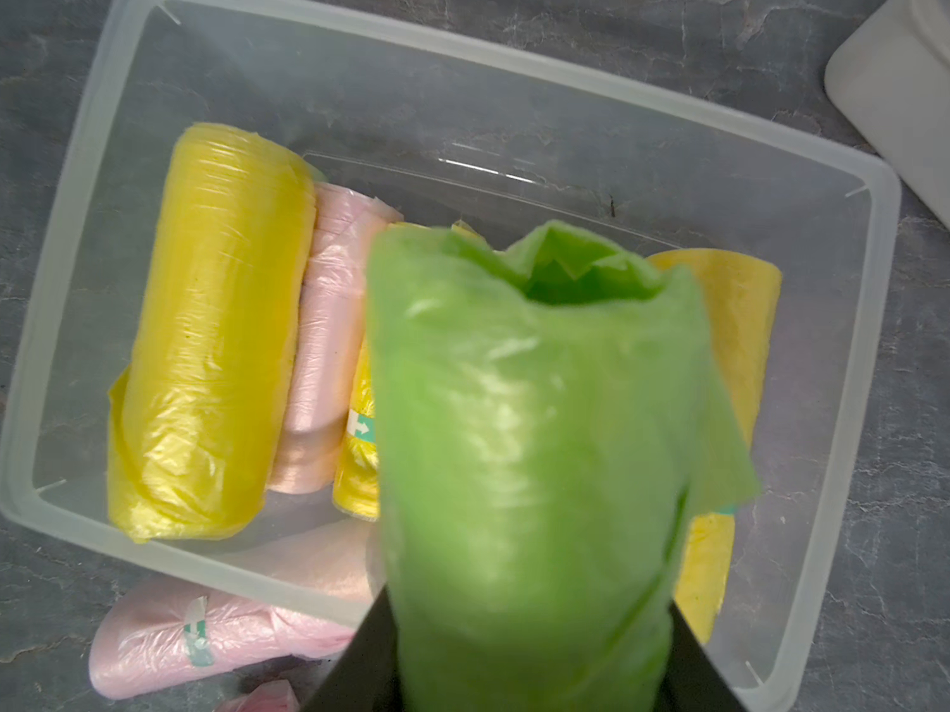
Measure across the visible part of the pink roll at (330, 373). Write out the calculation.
True size ≈ 13.3 cm
Opposite edges: (311, 491), (360, 194)
Apparent size = √((360 - 311)² + (491 - 194)²) = 301 px
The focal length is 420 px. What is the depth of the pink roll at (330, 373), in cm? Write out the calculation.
Depth = focal length · true size / apparent size = 420 · 13.3 / 301 = 18.6 cm
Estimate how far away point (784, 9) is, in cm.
25.2
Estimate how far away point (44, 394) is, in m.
0.156
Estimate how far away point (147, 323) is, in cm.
15.3
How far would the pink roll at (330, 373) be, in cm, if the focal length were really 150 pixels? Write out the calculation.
Depth = focal length · true size / apparent size = 150 · 13.3 / 301 = 6.6 cm
